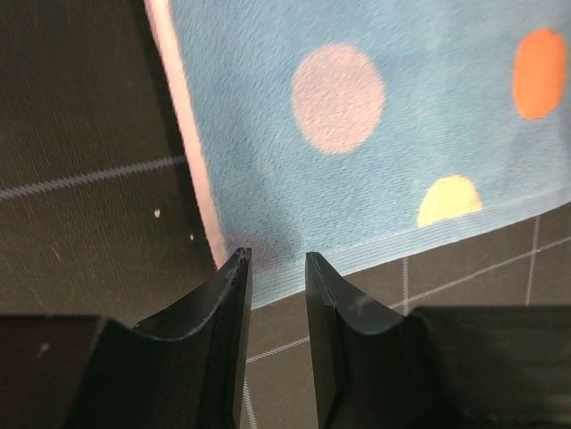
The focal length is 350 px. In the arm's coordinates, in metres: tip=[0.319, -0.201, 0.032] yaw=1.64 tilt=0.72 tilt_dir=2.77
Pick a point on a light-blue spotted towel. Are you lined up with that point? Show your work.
Light-blue spotted towel: pixel (368, 133)
Going straight down, the gripper lands at: (269, 250)
Error right in the image: about 0.048 m
Error up in the image: about 0.052 m
Image right, in the arm's axes = (cos(yaw), sin(yaw)) = (cos(1.64), sin(1.64)) = (-0.069, 0.998)
Image up, in the arm's axes = (-sin(yaw), cos(yaw)) = (-0.998, -0.069)
Move = error right * image right + error up * image up = 0.048 * (-0.069, 0.998) + 0.052 * (-0.998, -0.069) = (-0.055, 0.044) m
Goal = tip + move = (0.319, -0.201) + (-0.055, 0.044) = (0.264, -0.157) m
Distance to move = sqrt((-0.055)^2 + 0.044^2) = 0.070 m
Lined up (within 0.02 m)? 0.070 >= 0.02, so no
